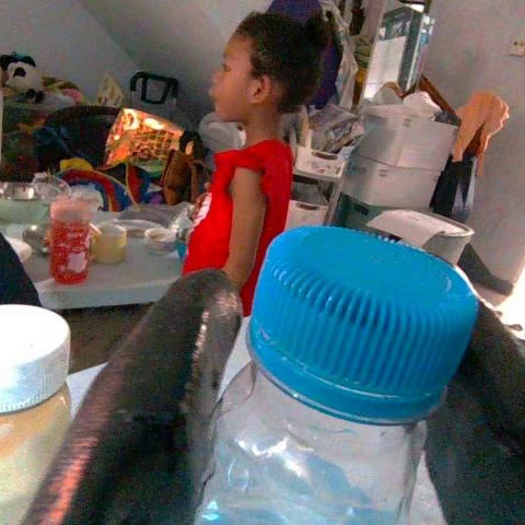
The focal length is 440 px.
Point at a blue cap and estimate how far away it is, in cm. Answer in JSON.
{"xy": [363, 317], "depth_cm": 5.7}
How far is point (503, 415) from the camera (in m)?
0.061
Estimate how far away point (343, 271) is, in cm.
6.4
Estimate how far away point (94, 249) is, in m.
1.024
